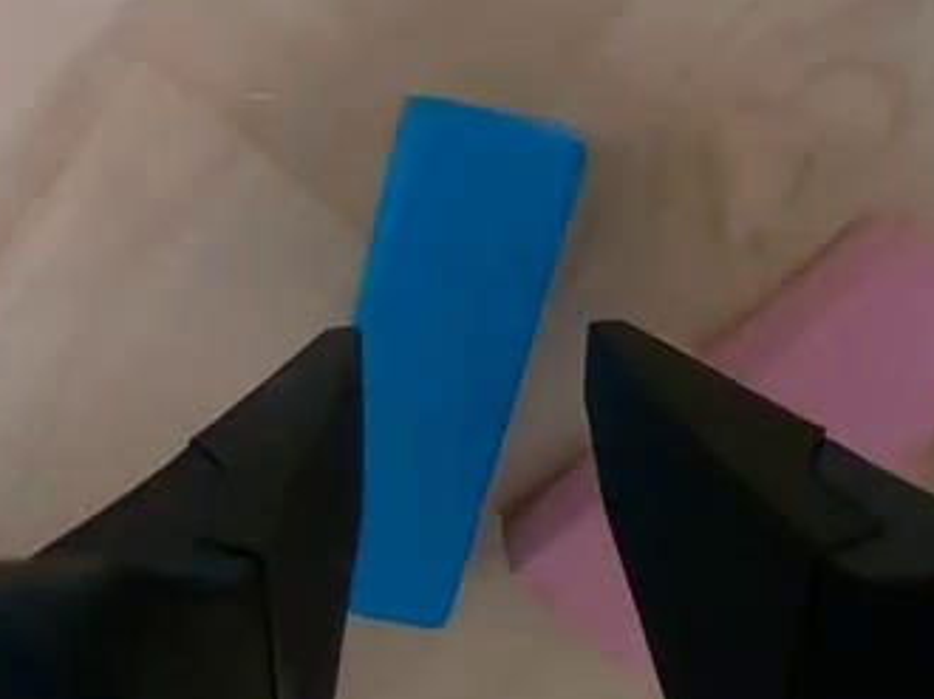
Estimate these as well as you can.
Query: Should the end effector go left or right so it's aligned with the pink block at x=827, y=338?
Result: Right.
Query: vertical gripper-frame offset to the blue block at x=465, y=239, in inches?
Result: Up 0.5 in.
